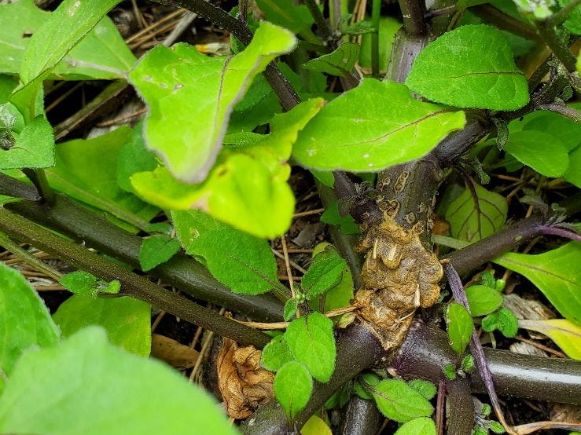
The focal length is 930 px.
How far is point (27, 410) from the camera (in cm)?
16.9
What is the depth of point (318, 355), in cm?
24.0
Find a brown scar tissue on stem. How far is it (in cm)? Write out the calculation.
Position in the image: (395, 279)
Edge pixels: (389, 349), (400, 227)
Size in the image = sqrt((400 - 389)^2 + (349 - 227)^2) = 122 px
True size ≈ 3.6 cm
Distance = focal length * true size / size in the image = 930 * 3.6 / 122 = 27.4 cm
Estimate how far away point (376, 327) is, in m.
0.269
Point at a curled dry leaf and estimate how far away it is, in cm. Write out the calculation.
Position in the image: (242, 379)
Edge pixels: (230, 340), (249, 416)
Size in the image = sqrt((249 - 230)^2 + (416 - 340)^2) = 78 px
True size ≈ 2.4 cm
Distance = focal length * true size / size in the image = 930 * 2.4 / 78 = 28.6 cm
